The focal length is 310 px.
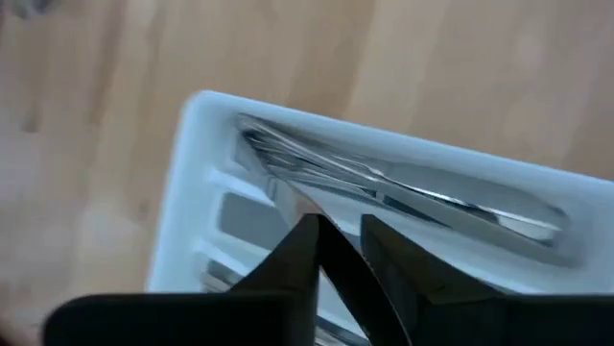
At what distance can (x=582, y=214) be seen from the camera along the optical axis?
0.526ft

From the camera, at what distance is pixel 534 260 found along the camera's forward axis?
0.588 feet

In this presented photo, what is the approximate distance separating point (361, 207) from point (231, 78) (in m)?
0.15

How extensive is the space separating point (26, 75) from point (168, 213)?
24.9 cm

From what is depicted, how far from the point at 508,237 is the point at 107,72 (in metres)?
0.35

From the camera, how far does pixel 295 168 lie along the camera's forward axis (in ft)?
0.75

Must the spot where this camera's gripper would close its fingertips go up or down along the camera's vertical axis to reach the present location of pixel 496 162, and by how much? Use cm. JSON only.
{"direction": "up", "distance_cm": 2.5}

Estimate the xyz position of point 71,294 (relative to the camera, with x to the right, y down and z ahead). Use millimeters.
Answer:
(-238, 119, 310)

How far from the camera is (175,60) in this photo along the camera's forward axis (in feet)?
0.88

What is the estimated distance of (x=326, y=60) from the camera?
0.751 feet

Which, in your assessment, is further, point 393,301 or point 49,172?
point 49,172

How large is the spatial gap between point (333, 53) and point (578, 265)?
19.7cm

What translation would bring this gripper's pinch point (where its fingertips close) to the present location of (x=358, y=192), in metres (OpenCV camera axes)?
(0.025, -0.007, 0.108)

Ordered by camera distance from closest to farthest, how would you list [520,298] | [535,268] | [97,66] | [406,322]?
1. [520,298]
2. [406,322]
3. [535,268]
4. [97,66]

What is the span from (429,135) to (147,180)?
0.784 ft

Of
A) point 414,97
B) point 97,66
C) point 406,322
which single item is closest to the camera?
point 406,322

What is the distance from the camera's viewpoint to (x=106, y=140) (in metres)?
0.29

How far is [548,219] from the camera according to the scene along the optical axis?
180 mm

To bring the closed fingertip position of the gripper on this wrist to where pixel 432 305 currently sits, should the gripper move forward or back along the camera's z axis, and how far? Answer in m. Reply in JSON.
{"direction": "back", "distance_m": 0.054}

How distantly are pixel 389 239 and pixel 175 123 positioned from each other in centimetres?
23.8

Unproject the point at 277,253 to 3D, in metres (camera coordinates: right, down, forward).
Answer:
(-0.007, 0.019, 0.075)

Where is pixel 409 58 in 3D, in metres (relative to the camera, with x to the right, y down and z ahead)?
(0.070, -0.081, 0.212)

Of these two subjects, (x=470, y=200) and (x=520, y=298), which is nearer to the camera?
(x=520, y=298)

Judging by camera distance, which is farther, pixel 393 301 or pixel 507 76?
pixel 507 76

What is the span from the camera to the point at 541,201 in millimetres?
181

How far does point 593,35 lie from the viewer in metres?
0.18

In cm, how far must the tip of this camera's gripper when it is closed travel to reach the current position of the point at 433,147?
8.6
